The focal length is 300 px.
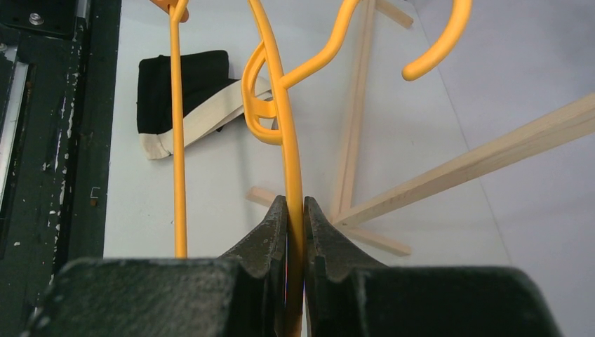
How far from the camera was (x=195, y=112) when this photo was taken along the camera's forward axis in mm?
400

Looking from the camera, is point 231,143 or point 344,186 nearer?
point 231,143

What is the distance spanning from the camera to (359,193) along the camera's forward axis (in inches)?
19.94

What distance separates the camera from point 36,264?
0.294m

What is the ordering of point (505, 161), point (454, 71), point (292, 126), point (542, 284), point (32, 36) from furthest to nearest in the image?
point (454, 71) → point (542, 284) → point (32, 36) → point (505, 161) → point (292, 126)

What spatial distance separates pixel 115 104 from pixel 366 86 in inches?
17.70

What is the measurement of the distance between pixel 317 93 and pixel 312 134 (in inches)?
3.56

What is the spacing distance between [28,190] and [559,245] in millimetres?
798

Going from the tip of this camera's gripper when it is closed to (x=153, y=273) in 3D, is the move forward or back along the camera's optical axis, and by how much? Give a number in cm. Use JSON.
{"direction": "back", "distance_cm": 11.5}

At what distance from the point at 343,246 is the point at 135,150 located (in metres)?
0.368

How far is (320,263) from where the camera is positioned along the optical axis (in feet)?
0.238

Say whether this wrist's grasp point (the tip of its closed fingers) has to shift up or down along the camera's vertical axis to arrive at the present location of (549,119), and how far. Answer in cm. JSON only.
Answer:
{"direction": "up", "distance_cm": 5.0}

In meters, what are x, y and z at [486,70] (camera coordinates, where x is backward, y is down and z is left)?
(-0.663, -0.217, -0.413)

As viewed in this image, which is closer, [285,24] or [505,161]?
[505,161]

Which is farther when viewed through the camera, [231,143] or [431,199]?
[431,199]

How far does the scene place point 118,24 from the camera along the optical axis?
0.438m

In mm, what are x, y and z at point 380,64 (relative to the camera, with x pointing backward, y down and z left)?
(-672, -232, -180)

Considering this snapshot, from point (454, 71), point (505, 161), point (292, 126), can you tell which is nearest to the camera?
point (292, 126)

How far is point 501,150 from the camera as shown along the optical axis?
0.754ft

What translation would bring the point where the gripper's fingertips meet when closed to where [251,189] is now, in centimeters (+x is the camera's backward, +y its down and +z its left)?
(-26.1, 1.2, 6.4)

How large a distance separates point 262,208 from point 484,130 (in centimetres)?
54.2

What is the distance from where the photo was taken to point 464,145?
0.694 m

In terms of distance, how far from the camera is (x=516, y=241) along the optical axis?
0.605m

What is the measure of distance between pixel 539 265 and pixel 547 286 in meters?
0.039

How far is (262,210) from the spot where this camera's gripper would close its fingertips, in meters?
0.277

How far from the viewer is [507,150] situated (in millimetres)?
228

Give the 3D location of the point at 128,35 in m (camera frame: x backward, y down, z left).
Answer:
(-0.434, -0.193, 0.248)
